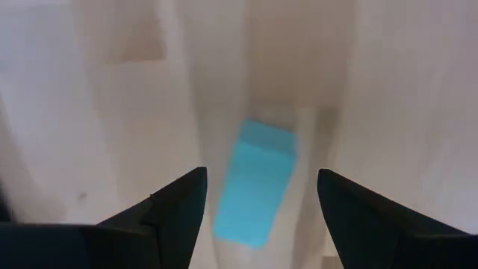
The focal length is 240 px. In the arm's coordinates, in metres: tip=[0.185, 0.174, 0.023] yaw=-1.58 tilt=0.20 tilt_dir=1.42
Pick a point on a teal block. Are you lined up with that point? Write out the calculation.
Teal block: at (258, 183)
Where the gripper would land: (266, 166)
Error right in the picture ~ -0.004 m
Error up in the picture ~ -0.010 m
Picture right, in the arm's axes = (cos(yaw), sin(yaw)) = (cos(-1.58), sin(-1.58)) = (-0.009, -1.000)
Picture up, in the arm's axes = (-sin(yaw), cos(yaw)) = (1.000, -0.009)
Move = error right * picture right + error up * picture up = -0.004 * (-0.009, -1.000) + (-0.010) * (1.000, -0.009) = (-0.010, 0.004) m
Goal = tip + move = (0.185, 0.174) + (-0.010, 0.004) = (0.175, 0.178) m
Distance to move = sqrt((-0.010)**2 + 0.004**2) = 0.011 m
Lined up (within 0.02 m)? 0.011 < 0.02, so yes
